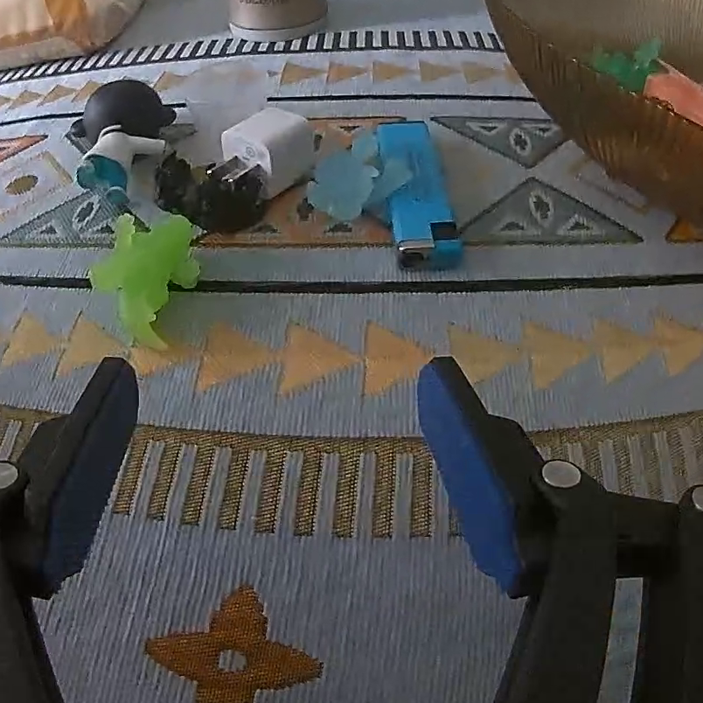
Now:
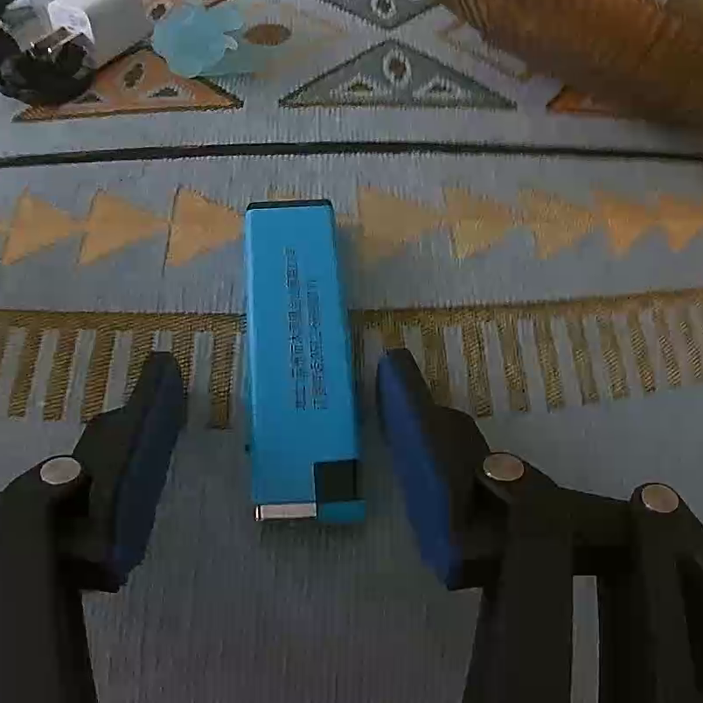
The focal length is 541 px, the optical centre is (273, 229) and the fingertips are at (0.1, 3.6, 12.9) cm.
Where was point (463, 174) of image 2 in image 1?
[606, 306]
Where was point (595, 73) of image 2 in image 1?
out of view
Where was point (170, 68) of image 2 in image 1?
[338, 202]
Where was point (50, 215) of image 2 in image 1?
[244, 344]
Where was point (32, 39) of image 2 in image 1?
[205, 165]
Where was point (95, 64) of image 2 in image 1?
[268, 195]
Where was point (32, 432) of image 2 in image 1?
[244, 543]
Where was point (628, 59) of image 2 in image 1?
out of view
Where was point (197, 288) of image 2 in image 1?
[394, 415]
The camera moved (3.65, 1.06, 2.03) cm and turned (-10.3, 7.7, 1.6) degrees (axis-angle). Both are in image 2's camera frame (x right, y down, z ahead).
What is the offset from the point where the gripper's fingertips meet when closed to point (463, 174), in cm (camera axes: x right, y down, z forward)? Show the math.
Same point in image 1: (606, 306)
Lens distortion: too large to triangulate
Estimated depth ~ 16.3 cm
Right of the camera ~ 6.0 cm
Down from the camera ~ -1.7 cm
From the fingertips = (right, down, depth) - fingertips = (6.0, -1.7, 16.3) - (0.1, 3.6, 12.9) = (5.9, -5.3, 3.4) cm
If I closed now, would that point be between the fingertips? no
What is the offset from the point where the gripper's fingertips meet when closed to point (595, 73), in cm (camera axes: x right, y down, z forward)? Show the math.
Same point in image 1: out of view, so can't triangulate
Estimated depth ~ 14.1 cm
Right of the camera ~ 10.0 cm
Down from the camera ~ -4.9 cm
From the fingertips = (right, down, depth) - fingertips = (10.0, -4.9, 14.1) - (0.1, 3.6, 12.9) = (9.9, -8.5, 1.2) cm
If I closed now, would that point be between the fingertips? no
